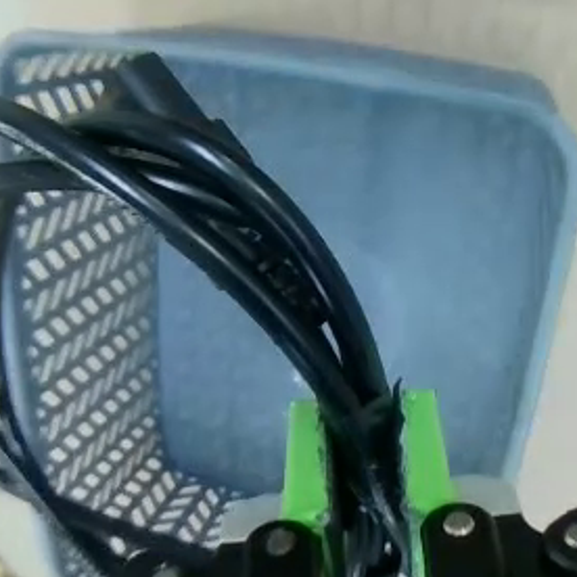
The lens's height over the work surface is 0.348 meters.
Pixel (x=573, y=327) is 0.000 meters above the work surface.
